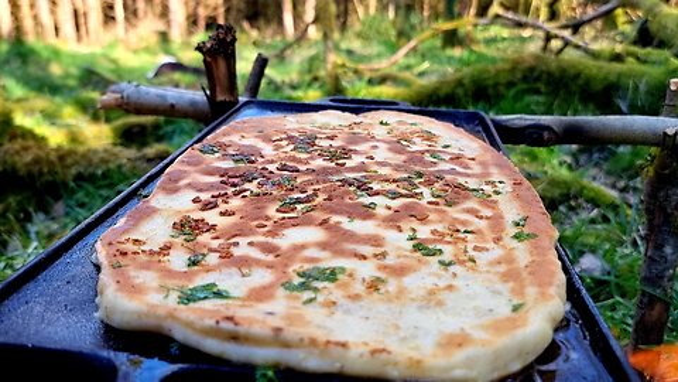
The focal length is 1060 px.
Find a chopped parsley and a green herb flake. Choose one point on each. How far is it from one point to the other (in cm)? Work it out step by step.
Chopped parsley: pixel (314, 279), depth ≈ 53.4 cm
Green herb flake: pixel (202, 293), depth ≈ 52.1 cm
Offset in the image plane ≈ 5.5 cm
Depth offset = 53.4 - 52.1 = 1.3 cm
Distance = √(offset in the image plane² + depth offset²) = √(5.5² + 1.3²) = 5.7 cm
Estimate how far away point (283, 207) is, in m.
0.604
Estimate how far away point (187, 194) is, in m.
0.622
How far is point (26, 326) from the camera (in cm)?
51.4
